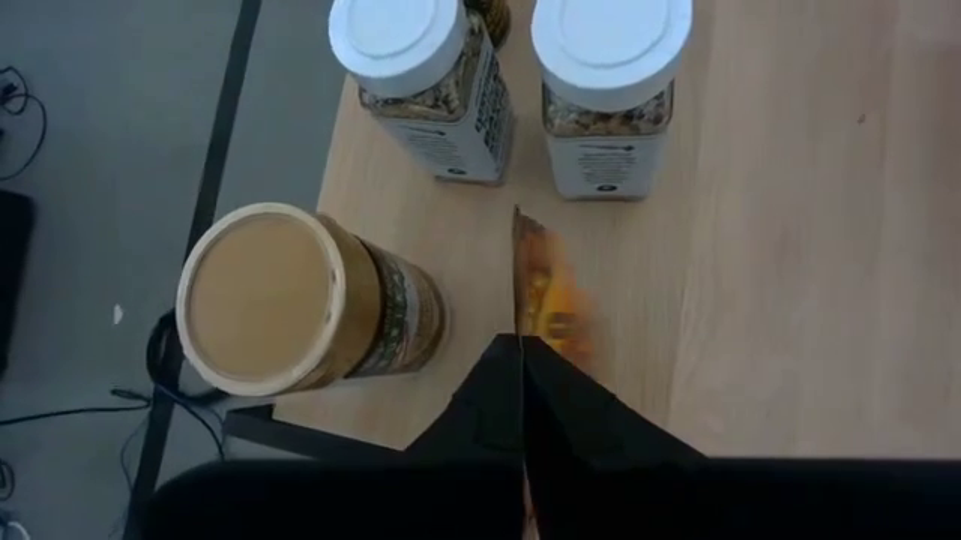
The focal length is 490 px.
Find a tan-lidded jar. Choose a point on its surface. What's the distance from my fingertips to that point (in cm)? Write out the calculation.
Where the fingertips would meet: at (529, 360), depth: about 11.0 cm
Tan-lidded jar: at (308, 309), depth: about 13.7 cm
Ahead = object depth - fingertip depth = 13.7 - 11.0 = 2.7 cm
Right of the fingertips: about -6.0 cm
Down from the fingertips: about -0.9 cm
Total distance = sqrt(ahead^2 + right^2 + down^2) = sqrt(2.7^2 + (-6.0)^2 + (-0.9)^2) = 6.6 cm
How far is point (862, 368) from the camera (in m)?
0.312
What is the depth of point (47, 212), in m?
1.441
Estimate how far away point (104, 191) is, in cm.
140.3
